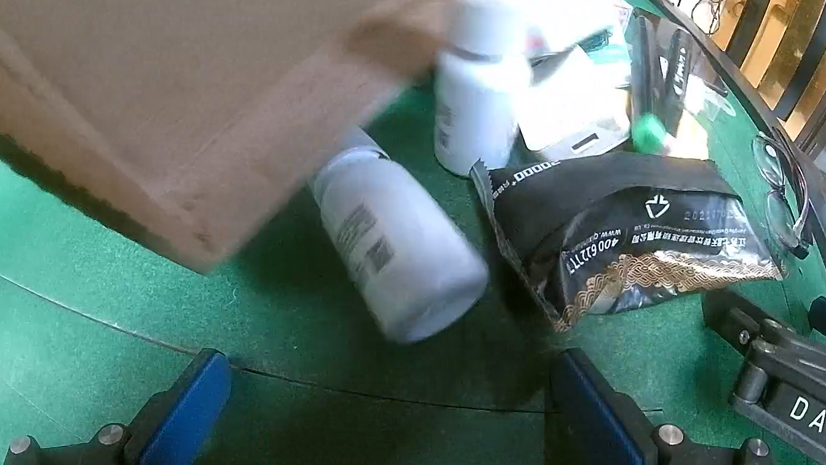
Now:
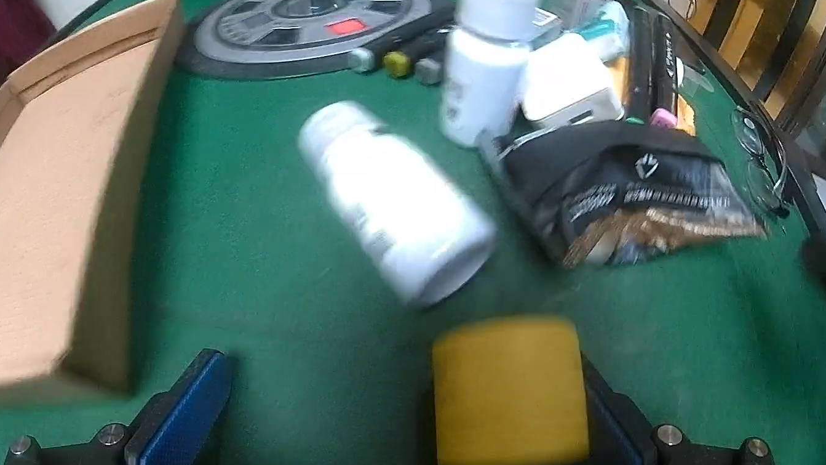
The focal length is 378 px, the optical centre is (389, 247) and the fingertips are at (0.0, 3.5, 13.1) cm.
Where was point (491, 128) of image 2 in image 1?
[486, 158]
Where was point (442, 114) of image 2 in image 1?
[435, 138]
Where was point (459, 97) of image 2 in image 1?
[448, 123]
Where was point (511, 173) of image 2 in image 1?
[505, 216]
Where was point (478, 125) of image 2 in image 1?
[471, 153]
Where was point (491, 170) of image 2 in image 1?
[485, 206]
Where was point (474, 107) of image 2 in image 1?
[465, 134]
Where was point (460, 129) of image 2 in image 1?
[452, 156]
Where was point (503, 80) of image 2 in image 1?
[494, 105]
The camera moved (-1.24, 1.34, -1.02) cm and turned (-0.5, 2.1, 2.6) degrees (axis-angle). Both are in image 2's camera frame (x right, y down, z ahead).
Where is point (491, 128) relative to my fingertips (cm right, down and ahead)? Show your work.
Match in image 1: (486, 158)
Lens distortion: small
With the camera's turn undone = (486, 158) rotated by (0.5, -2.1, -2.6) degrees = (467, 151)
Disparity in x = 467 - 491 = -24 px
Pixels from centre = 467 - 389 = 78 px
Depth = (focal length * move right - pixels from centre * move ahead) / disparity = (378 * (-1.24) - 78 * (-1.02)) / (-24) = (-468.72 - (-79.56)) / (-24) = -389.16 / (-24) = 16.2 cm
Right of the camera ~ 4.6 cm
Down from the camera ~ -5.4 cm
From the fingertips = (right, down, depth) - fingertips = (4.6, -5.4, 16.2) - (0.0, 3.5, 13.1) = (4.6, -8.9, 3.1) cm
Between the fingers? no
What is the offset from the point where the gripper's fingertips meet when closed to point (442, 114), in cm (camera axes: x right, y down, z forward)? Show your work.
Match in image 1: (435, 138)
Lens distortion: small
With the camera's turn undone = (435, 138) rotated by (0.5, -2.1, -2.6) degrees = (416, 133)
Disparity in x = 416 - 442 = -26 px
Pixels from centre = 416 - 389 = 27 px
Depth = (focal length * move right - pixels from centre * move ahead) / disparity = (378 * (-1.24) - 27 * (-1.02)) / (-26) = (-468.72 - (-27.54)) / (-26) = -441.18 / (-26) = 17.0 cm
Right of the camera ~ 2.5 cm
Down from the camera ~ -6.3 cm
From the fingertips = (right, down, depth) - fingertips = (2.5, -6.3, 17.0) - (0.0, 3.5, 13.1) = (2.5, -9.8, 3.9) cm
Between the fingers? no
